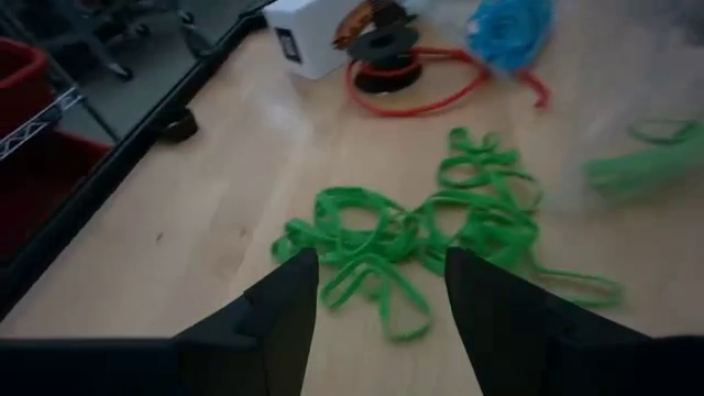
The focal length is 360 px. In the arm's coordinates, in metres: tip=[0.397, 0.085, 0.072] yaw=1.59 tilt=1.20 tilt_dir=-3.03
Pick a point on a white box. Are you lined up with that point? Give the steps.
White box: at (304, 21)
Where the gripper would land if it went straight down: (417, 364)
Offset right in the picture: about -0.060 m
Offset up in the picture: about 0.297 m
Picture right, in the arm's axes = (cos(yaw), sin(yaw)) = (cos(1.59), sin(1.59)) = (-0.019, 1.000)
Picture up, in the arm's axes = (-sin(yaw), cos(yaw)) = (-1.000, -0.019)
Move = offset right * picture right + offset up * picture up = -0.060 * (-0.019, 1.000) + 0.297 * (-1.000, -0.019) = (-0.296, -0.066) m
New position = tip + move = (0.397, 0.085) + (-0.296, -0.066) = (0.101, 0.019) m
Length of the move = sqrt((-0.296)^2 + (-0.066)^2) = 0.303 m
Lined up (within 0.02 m)? 0.303 >= 0.02, so no
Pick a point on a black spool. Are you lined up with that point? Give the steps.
Black spool: at (380, 47)
Where the gripper would land if it went straight down: (417, 364)
Offset right in the picture: about 0.006 m (as if seen from straight overhead; perspective puts the point's pixel left of the landing spot)
Offset up in the picture: about 0.262 m
Picture right, in the arm's axes = (cos(yaw), sin(yaw)) = (cos(1.59), sin(1.59)) = (-0.019, 1.000)
Picture up, in the arm's axes = (-sin(yaw), cos(yaw)) = (-1.000, -0.019)
Move = offset right * picture right + offset up * picture up = 0.006 * (-0.019, 1.000) + 0.262 * (-1.000, -0.019) = (-0.262, 0.001) m
New position = tip + move = (0.397, 0.085) + (-0.262, 0.001) = (0.135, 0.086) m
Length of the move = sqrt((-0.262)^2 + 0.001^2) = 0.262 m
Lined up (within 0.02 m)? 0.262 >= 0.02, so no
